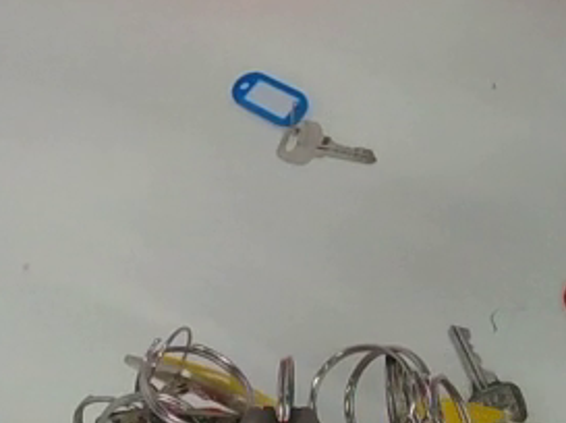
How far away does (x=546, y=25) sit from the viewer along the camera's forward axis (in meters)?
0.425

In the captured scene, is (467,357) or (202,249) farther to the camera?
(202,249)

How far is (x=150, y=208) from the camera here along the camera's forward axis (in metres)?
0.436

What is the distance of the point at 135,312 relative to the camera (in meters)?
0.409

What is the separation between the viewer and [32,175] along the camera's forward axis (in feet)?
1.539

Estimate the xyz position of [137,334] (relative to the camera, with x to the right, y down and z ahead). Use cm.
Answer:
(-7.3, 6.2, 40.2)

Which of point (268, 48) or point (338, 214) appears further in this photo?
point (268, 48)

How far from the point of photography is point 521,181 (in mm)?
387

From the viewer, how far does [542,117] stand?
40.0 centimetres

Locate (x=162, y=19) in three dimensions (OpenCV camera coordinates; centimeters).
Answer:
(-7.1, -11.2, 49.8)

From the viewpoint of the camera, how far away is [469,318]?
1.184 ft

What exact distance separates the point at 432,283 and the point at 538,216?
5.8cm

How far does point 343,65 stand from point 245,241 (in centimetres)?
11.2

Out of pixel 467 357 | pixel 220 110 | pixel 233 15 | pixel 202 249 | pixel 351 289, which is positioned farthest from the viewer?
pixel 233 15

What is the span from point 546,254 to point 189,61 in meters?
0.230

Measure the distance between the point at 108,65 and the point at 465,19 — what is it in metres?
0.206

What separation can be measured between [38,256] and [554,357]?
27.2cm

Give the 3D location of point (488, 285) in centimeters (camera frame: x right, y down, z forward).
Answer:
(9.3, 3.4, 36.6)

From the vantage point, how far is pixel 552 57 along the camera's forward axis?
41.5cm

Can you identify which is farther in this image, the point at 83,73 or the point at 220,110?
the point at 83,73

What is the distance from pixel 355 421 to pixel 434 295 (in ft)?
0.227

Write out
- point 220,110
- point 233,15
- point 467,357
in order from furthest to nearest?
point 233,15
point 220,110
point 467,357

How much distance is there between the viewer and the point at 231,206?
42.3 centimetres
